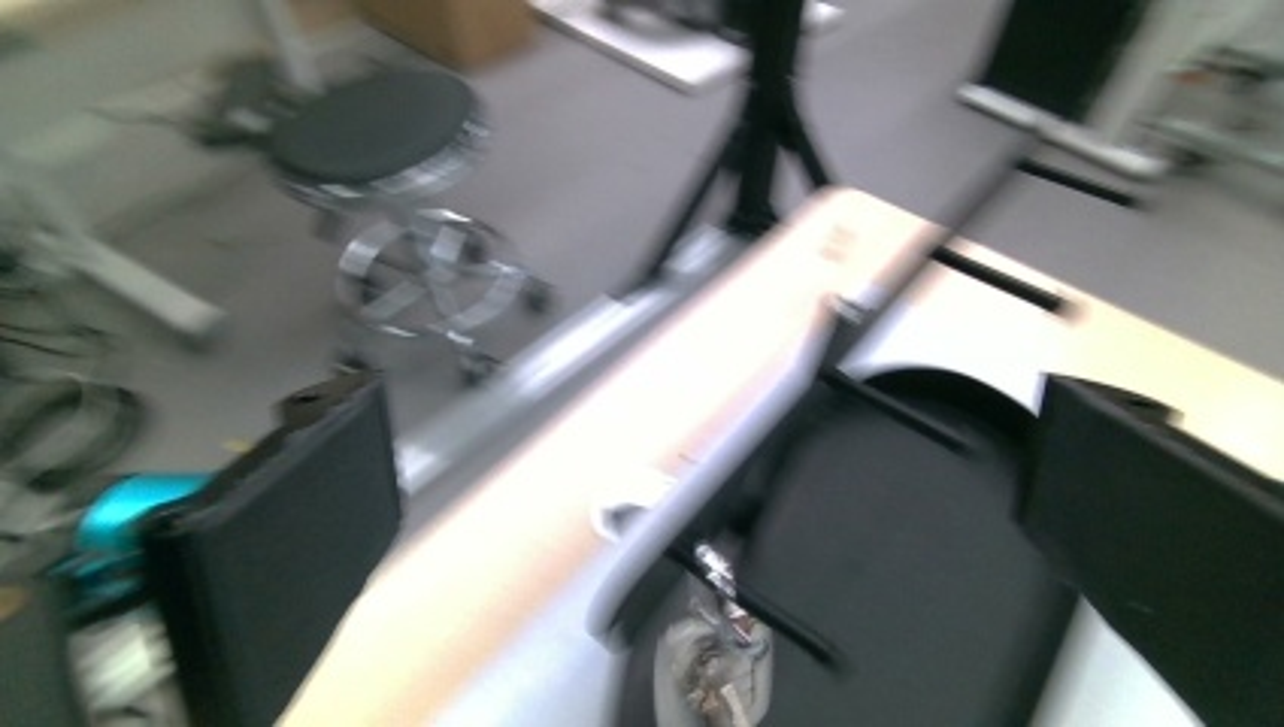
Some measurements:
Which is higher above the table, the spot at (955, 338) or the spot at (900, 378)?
The spot at (900, 378)
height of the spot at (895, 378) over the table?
Roughly 3 cm
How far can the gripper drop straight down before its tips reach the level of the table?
Roughly 24 cm
